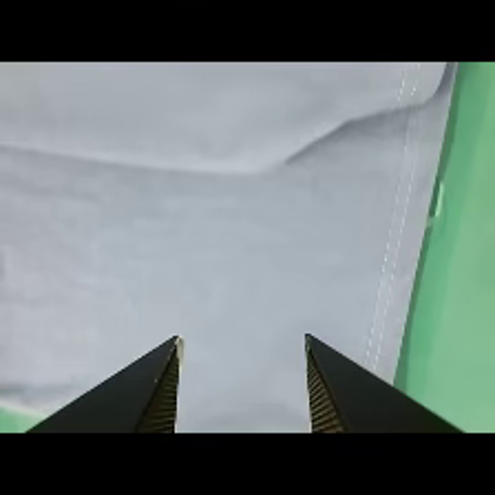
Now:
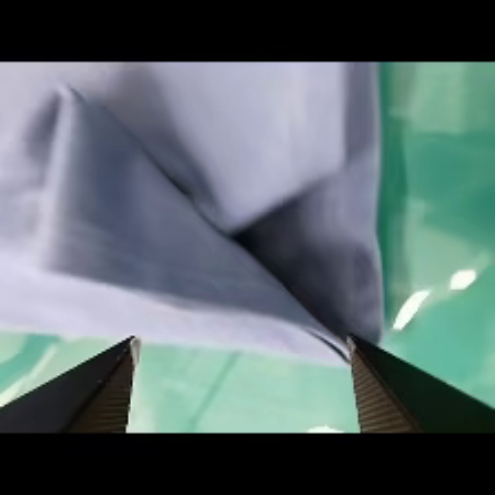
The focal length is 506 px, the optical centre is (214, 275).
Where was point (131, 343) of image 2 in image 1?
on the gripper
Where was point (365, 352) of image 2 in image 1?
on the gripper
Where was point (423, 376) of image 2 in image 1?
on the gripper
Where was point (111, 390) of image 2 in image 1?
on the gripper
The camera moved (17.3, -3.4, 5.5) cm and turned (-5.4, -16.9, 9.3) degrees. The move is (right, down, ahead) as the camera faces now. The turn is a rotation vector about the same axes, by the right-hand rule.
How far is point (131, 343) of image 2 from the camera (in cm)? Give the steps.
Match in image 1: it moves with the camera, so can't triangulate
Depth ≈ 16.0 cm
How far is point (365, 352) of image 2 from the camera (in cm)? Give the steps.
Match in image 1: it moves with the camera, so can't triangulate
Depth ≈ 15.8 cm
